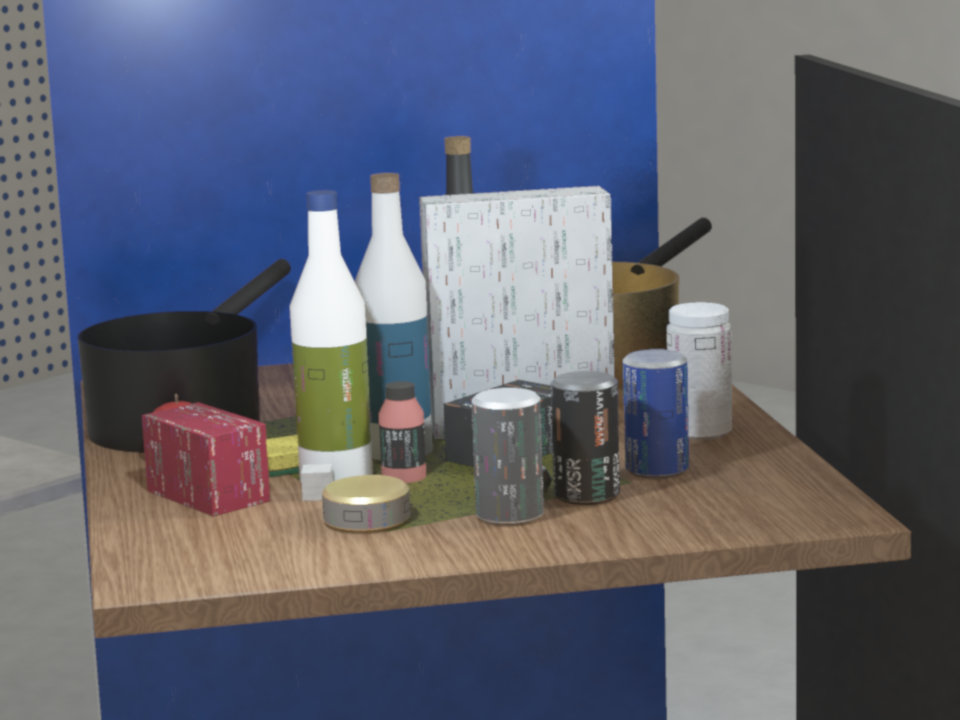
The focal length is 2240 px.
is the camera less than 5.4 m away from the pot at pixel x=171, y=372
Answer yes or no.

Yes

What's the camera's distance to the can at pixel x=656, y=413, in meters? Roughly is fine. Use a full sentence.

The can at pixel x=656, y=413 appears at a camera distance of 2.3 m.

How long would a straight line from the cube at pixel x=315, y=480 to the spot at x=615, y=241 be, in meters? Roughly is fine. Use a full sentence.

The straight-line distance between the cube at pixel x=315, y=480 and the spot at x=615, y=241 is 0.8 m.

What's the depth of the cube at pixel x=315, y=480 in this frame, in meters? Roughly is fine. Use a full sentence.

The cube at pixel x=315, y=480 is at a depth of 2.3 m.

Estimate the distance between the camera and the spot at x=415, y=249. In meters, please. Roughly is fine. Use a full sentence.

The distance between the lens and the spot at x=415, y=249 is 2.9 m.

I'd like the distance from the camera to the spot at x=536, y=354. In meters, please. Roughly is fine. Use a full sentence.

The depth of the spot at x=536, y=354 is 2.5 m.

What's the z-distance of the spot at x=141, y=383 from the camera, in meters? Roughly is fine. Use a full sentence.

In this image, the depth of the spot at x=141, y=383 is roughly 2.4 m.

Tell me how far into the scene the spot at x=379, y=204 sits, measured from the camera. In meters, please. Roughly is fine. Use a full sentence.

In this image, the depth of the spot at x=379, y=204 is roughly 2.3 m.

